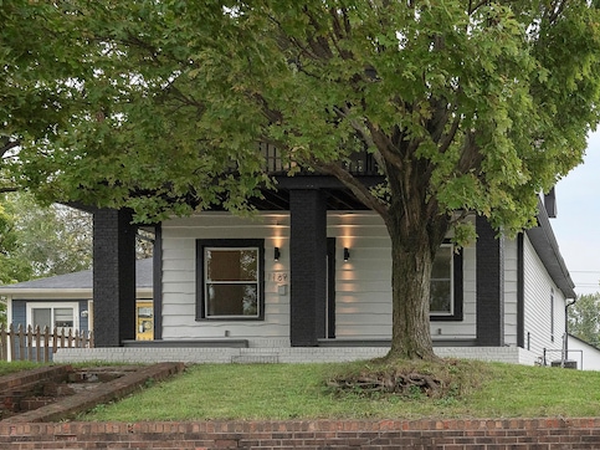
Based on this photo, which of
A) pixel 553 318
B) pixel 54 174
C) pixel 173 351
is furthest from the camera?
pixel 553 318

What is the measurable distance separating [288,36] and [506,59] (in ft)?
8.80

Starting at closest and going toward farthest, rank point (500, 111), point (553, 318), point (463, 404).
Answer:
point (500, 111) < point (463, 404) < point (553, 318)

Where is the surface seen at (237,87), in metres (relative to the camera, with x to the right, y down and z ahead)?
(-0.69, -1.53, 9.60)

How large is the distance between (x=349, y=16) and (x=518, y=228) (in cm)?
383

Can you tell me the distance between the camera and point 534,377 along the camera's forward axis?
1187 cm

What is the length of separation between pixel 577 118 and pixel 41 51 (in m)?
6.28

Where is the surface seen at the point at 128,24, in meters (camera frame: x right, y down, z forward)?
(-1.94, -2.27, 9.70)

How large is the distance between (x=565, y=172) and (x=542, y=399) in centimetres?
295

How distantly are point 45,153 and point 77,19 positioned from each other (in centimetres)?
315

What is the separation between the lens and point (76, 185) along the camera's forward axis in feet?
36.8

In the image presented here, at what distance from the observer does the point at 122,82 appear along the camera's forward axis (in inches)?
442

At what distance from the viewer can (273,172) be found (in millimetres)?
15416

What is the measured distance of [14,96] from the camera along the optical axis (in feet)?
33.1

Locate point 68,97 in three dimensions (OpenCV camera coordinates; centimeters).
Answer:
(-290, -160, 1072)

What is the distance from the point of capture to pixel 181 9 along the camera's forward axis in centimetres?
864

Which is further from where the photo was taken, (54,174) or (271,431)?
(54,174)

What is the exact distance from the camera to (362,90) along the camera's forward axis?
990 cm

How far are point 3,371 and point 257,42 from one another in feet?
23.9

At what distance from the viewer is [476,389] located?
426 inches

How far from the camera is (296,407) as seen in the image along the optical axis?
998 centimetres

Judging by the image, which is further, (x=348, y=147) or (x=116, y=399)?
(x=348, y=147)
